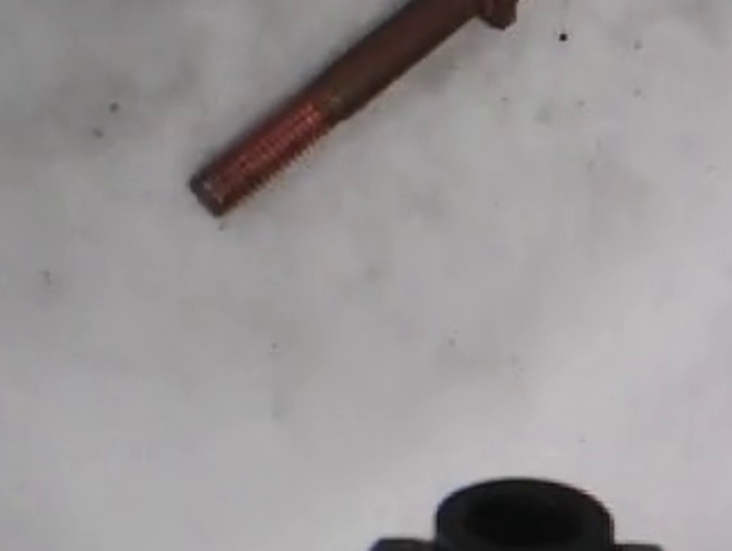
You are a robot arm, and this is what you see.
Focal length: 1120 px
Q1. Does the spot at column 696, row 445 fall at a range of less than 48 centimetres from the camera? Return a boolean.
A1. true

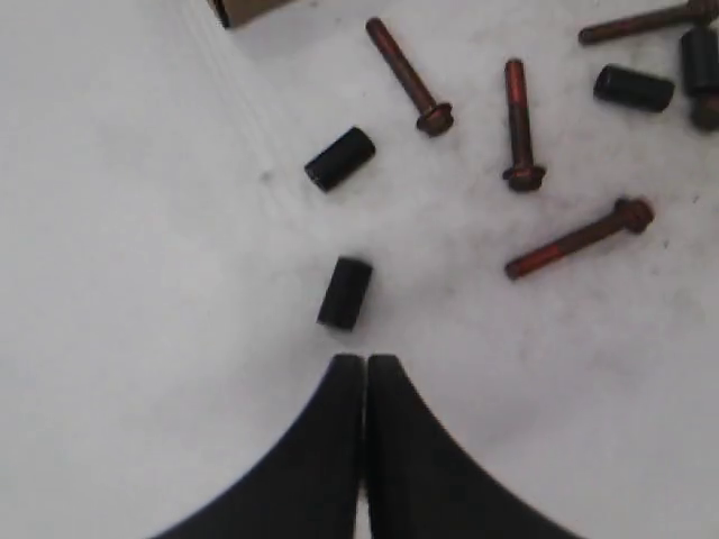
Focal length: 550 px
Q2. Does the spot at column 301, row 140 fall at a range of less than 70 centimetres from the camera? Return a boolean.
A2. true

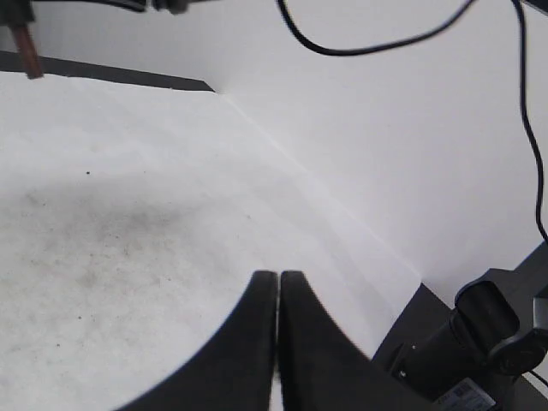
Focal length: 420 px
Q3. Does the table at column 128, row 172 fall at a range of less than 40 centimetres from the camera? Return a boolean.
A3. false

